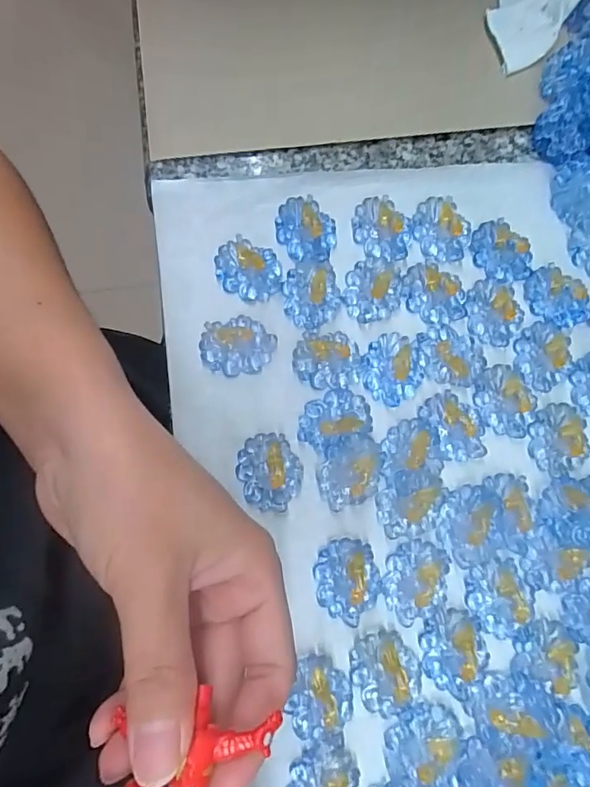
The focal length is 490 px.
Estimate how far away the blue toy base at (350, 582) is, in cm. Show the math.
Opposite edges: (347, 538), (347, 625)
True size ~ 4.1 cm
Size in the image = 625 - 538 = 87 px
Depth = focal length * true size / size in the image = 490 * 4.1 / 87 = 23.1 cm
